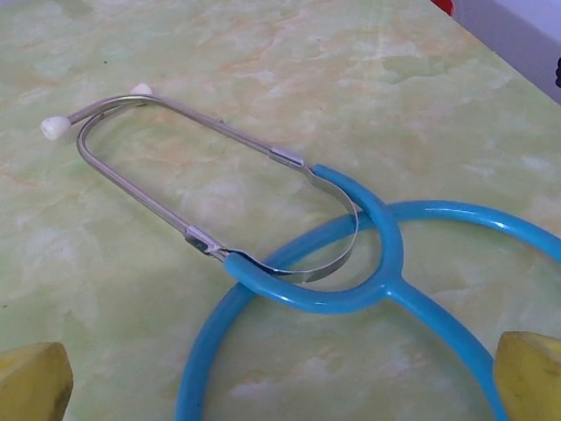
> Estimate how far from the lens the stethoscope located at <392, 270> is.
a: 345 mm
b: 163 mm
b
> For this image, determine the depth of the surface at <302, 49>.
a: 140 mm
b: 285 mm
b
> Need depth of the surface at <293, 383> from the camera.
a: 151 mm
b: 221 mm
a
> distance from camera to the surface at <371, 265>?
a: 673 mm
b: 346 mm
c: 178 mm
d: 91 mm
c
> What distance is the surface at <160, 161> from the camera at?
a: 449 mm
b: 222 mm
b
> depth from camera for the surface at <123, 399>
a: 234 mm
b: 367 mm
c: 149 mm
c
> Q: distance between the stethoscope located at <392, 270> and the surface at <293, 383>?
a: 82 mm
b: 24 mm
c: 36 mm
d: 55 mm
d
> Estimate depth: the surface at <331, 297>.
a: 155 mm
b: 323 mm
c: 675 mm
a
